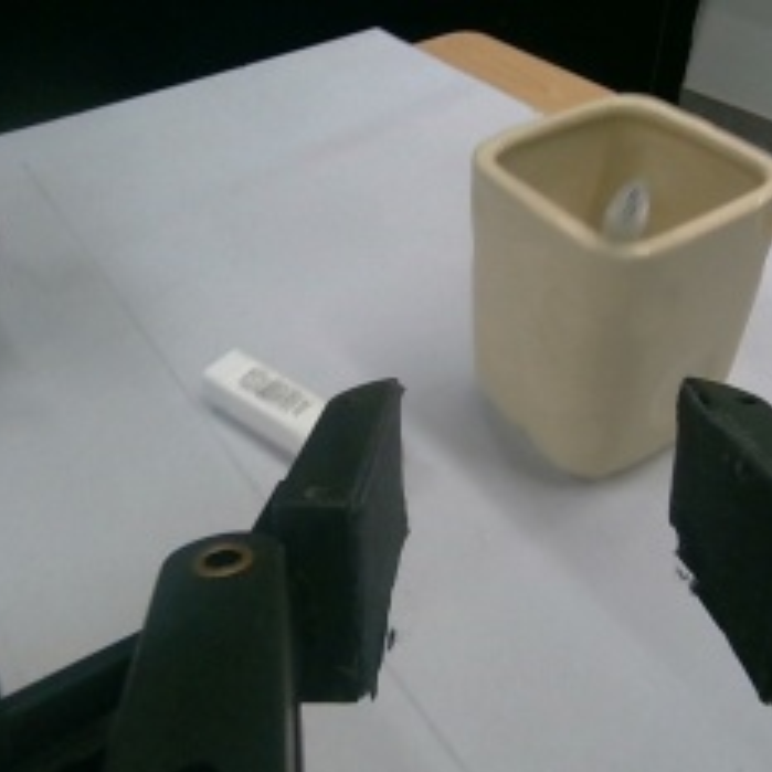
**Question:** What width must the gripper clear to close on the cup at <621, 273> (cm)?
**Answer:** 9.6 centimeters

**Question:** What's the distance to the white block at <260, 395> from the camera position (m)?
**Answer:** 0.278 meters

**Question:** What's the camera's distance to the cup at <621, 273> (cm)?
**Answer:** 19.7 centimeters

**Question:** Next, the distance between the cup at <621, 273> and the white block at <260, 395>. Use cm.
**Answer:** 15.1 centimeters

